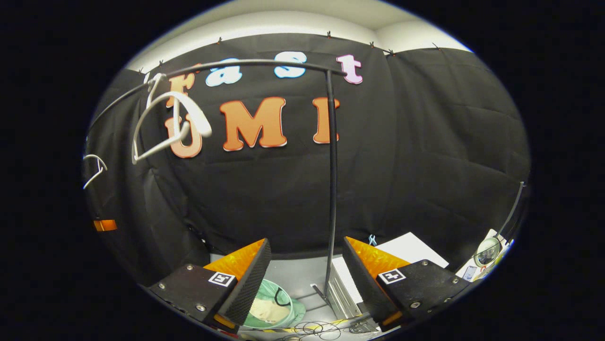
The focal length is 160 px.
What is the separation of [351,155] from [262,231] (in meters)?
0.825

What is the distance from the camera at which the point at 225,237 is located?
96.7cm

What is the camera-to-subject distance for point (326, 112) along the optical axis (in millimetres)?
832

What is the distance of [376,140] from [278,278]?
1.459 metres

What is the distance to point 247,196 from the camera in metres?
0.861

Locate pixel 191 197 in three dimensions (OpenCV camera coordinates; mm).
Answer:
(-742, 173, 794)

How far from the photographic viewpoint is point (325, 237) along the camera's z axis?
105.8 centimetres

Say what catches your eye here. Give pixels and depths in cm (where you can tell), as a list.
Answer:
- clothes (264, 312)
- black rack pole (332, 189): 38.9 cm
- white hanger (165, 118)
- white cabinet (350, 289)

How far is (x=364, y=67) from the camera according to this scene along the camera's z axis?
763 millimetres

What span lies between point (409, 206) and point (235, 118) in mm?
1366

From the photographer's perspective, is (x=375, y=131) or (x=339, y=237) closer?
(x=375, y=131)

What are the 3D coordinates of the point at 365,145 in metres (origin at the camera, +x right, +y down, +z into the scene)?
(0.406, -0.211, 0.915)

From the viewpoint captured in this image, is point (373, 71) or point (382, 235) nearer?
point (373, 71)

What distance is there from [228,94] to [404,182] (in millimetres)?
1356

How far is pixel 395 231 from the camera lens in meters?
1.048

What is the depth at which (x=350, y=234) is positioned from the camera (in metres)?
1.104

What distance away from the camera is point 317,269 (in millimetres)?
1093

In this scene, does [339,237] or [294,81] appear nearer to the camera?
[294,81]
